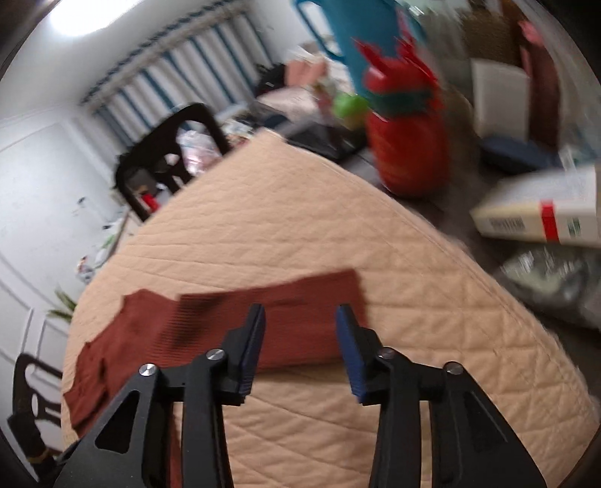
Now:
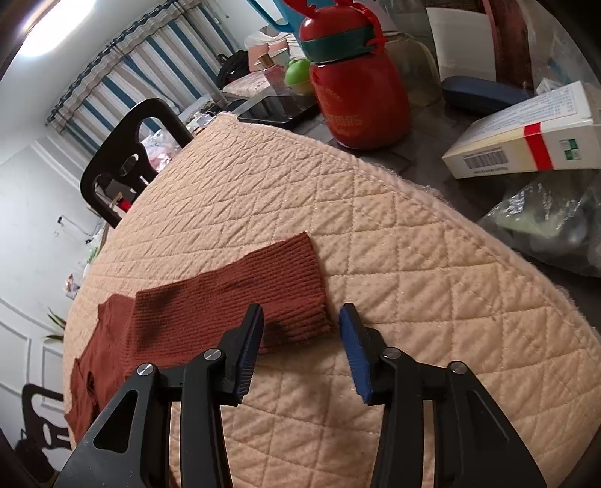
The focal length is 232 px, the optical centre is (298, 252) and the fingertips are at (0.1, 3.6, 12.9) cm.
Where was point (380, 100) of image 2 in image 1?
[427, 156]
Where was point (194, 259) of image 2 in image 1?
[239, 271]
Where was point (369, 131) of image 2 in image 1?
[413, 182]
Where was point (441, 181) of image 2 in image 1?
[467, 234]
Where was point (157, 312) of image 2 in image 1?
[199, 316]
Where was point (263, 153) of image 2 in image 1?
[314, 184]
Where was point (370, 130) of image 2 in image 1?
[414, 180]
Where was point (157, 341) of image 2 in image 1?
[195, 342]
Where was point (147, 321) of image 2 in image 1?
[187, 322]
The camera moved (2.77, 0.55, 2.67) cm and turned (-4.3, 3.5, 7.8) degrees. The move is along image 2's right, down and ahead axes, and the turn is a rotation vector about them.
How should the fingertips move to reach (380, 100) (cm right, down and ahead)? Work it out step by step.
In image 1: (427, 156)
Lens distortion: too large to triangulate
Depth by eye ≈ 14.3 cm
Right of the camera ≈ 6.4 cm
Down from the camera ≈ -11.7 cm
From the fingertips = (right, down, depth) − fingertips = (6.4, -11.7, 14.3) − (0.1, 3.6, 12.9) = (6.3, -15.3, 1.4) cm
Would closing now pinch that exact spot? no
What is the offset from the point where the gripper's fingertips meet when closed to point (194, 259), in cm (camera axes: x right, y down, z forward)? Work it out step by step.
In image 1: (239, 271)
Lens distortion: too large to triangulate
Depth by eye ≈ 21.2 cm
Right of the camera ≈ -10.2 cm
Down from the camera ≈ 0.7 cm
From the fingertips = (right, down, depth) − fingertips = (-10.2, 0.7, 21.2) − (0.1, 3.6, 12.9) = (-10.3, -2.9, 8.3) cm
Would closing now pinch that exact spot? no
